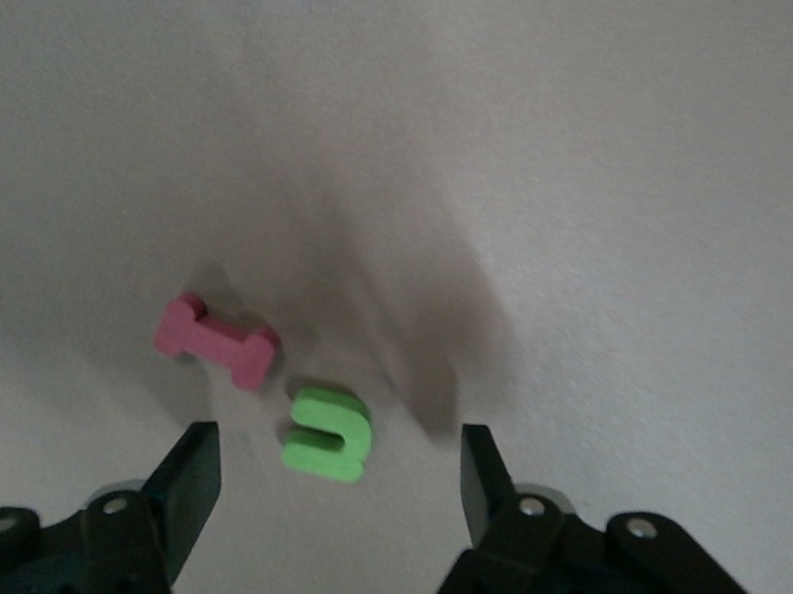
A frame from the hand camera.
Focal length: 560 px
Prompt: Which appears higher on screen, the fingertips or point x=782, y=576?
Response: the fingertips

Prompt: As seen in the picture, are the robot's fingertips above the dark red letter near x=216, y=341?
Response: no

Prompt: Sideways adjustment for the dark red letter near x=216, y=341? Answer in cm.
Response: 3.2 left

